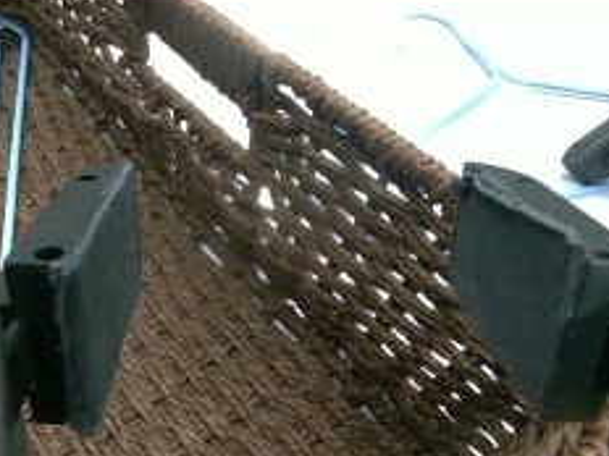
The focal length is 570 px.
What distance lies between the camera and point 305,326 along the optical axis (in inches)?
9.80

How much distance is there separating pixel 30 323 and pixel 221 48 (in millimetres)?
159

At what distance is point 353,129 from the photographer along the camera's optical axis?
0.600 feet

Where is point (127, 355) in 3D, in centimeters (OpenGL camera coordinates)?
(-7.5, -5.4, -23.2)

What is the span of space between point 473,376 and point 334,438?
6.9 cm

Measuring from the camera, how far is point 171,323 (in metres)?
0.245

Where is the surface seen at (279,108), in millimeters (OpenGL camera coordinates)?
(-9, 42, -205)

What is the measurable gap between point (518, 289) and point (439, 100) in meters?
0.315

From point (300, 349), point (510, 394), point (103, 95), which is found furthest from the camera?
point (103, 95)

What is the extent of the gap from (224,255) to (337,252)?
0.080 meters

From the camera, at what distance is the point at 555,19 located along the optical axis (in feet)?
1.595

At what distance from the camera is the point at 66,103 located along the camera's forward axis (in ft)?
1.071

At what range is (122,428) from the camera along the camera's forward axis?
212 mm

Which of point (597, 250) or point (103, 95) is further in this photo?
point (103, 95)

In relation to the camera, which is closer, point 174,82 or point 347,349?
point 347,349

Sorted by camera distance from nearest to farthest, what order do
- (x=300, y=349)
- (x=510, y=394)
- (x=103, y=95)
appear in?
(x=510, y=394)
(x=300, y=349)
(x=103, y=95)

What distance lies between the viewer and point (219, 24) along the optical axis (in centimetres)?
21.1

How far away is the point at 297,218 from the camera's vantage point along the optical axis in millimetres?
219

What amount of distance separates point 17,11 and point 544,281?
0.367 metres

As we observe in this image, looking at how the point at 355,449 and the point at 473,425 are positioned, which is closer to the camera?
the point at 473,425

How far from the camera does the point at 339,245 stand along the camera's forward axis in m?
0.207

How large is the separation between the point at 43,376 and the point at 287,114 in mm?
142

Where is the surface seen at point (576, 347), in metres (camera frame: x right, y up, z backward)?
(0.039, -0.017, -0.084)
